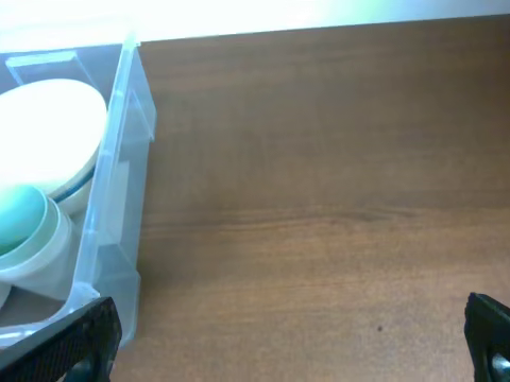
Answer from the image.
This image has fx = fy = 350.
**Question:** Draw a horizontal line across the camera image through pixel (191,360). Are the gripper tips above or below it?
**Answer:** Above.

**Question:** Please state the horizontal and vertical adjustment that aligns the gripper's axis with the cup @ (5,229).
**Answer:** Left 9.7 inches and down 3.4 inches.

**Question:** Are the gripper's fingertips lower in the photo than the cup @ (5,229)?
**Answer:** Yes.

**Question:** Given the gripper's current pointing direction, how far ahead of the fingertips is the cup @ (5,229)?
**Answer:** 7.3 inches.

